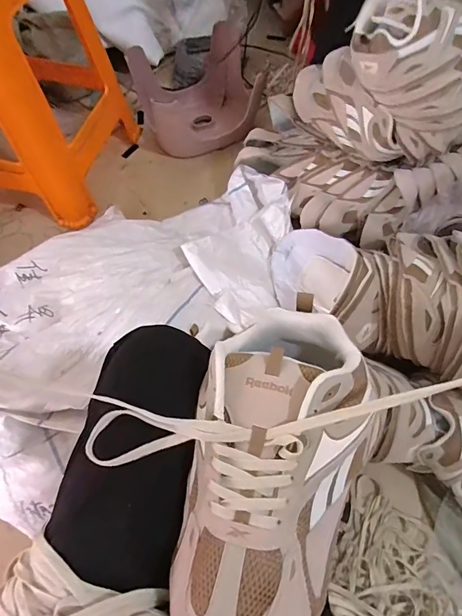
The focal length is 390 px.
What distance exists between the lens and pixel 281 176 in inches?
34.16

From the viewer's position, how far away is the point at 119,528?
1.022 ft

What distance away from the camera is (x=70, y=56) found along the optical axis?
1.10m

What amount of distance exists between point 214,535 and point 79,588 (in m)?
0.11

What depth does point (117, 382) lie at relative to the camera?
1.261 feet

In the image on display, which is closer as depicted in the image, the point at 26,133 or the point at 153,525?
the point at 153,525

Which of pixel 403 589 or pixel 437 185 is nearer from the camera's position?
pixel 403 589

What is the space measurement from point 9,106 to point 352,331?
0.74 meters

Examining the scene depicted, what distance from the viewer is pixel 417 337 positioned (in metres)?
0.58

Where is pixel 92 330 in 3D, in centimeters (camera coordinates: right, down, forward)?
(-24.2, 3.9, 68.3)

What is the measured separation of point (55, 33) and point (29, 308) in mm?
798

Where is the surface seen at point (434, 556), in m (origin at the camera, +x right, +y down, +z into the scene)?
(0.319, 0.390, 0.614)

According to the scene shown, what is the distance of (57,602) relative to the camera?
0.924 ft

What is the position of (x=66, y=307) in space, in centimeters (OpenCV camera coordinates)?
(-30.3, 0.0, 72.3)

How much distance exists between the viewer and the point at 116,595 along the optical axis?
0.29m

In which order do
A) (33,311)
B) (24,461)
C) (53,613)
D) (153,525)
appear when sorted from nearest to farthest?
(53,613)
(153,525)
(24,461)
(33,311)

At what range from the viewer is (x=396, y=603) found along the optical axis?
57.7 cm

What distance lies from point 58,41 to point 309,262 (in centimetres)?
92.0

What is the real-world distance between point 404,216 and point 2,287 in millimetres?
766

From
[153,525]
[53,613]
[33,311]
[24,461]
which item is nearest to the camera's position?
[53,613]

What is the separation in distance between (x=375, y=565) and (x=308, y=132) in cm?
81.5

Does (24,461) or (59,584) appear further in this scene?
(24,461)

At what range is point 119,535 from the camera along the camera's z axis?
310 mm
